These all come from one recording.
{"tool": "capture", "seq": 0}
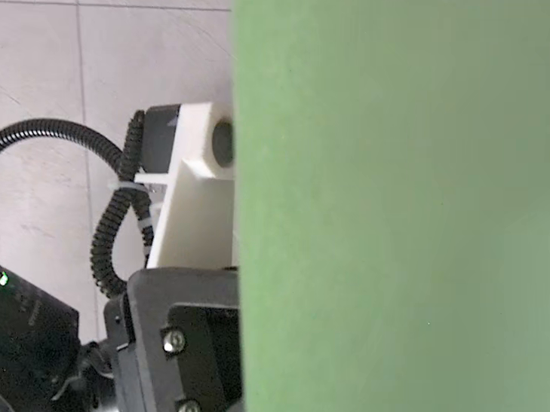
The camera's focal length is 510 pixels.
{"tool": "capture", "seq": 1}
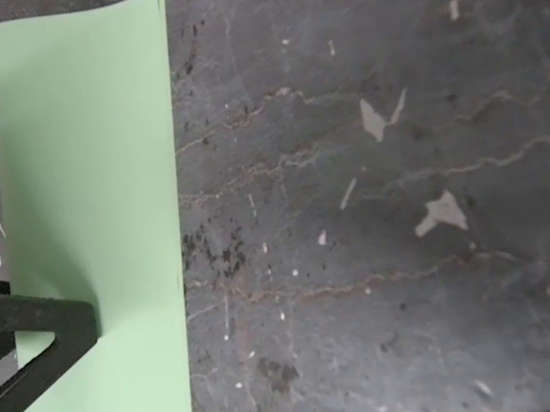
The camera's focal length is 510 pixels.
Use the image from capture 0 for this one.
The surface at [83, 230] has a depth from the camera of 0.611 meters.
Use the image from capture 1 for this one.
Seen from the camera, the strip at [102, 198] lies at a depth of 0.191 meters.
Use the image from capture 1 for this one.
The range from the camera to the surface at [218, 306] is 0.155 meters.
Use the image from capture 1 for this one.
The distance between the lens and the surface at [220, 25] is 0.144 meters.
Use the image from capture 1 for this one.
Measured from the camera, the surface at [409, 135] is 0.108 meters away.
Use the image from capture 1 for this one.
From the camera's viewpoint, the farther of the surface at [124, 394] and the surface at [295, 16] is the surface at [124, 394].
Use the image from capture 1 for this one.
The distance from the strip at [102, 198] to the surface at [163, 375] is 0.065 meters.
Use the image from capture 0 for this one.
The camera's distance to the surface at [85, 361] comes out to 0.242 meters.
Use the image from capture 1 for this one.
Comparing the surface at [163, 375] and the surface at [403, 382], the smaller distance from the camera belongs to the surface at [403, 382].
